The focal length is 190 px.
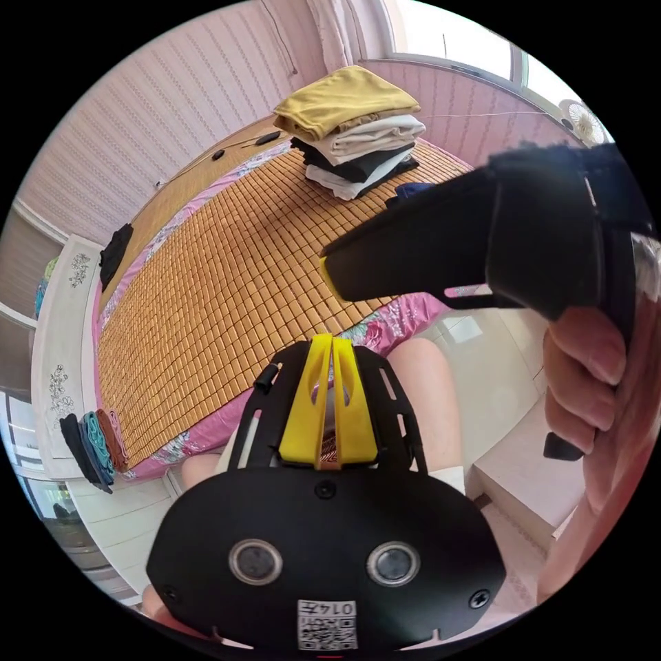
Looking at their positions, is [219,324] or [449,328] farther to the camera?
[449,328]

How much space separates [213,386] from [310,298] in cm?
39.5

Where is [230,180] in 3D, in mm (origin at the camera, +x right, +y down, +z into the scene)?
(-558, -834, 747)

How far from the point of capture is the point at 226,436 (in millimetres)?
503

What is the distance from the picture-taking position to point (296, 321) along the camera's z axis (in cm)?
49.9

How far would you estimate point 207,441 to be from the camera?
524 millimetres

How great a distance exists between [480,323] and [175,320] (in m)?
1.62

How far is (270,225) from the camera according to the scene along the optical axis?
0.60 m

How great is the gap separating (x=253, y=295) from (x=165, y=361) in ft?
1.50

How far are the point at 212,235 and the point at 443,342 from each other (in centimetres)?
132.8

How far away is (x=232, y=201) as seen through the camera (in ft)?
2.25

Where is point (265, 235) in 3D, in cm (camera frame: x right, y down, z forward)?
(-23.7, -34.5, 59.0)

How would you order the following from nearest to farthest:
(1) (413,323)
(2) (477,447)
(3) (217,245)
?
(1) (413,323)
(3) (217,245)
(2) (477,447)

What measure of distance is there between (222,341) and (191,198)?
1.04m

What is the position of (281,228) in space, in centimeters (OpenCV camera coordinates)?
(-17.7, -35.9, 58.2)

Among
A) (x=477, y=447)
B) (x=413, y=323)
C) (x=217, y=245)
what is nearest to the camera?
(x=413, y=323)

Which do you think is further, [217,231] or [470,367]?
[470,367]

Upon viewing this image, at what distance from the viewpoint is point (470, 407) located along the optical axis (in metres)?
0.97

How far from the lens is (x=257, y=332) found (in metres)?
0.51

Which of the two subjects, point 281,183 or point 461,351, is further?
point 461,351

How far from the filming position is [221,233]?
644mm

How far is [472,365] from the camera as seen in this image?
101.2cm
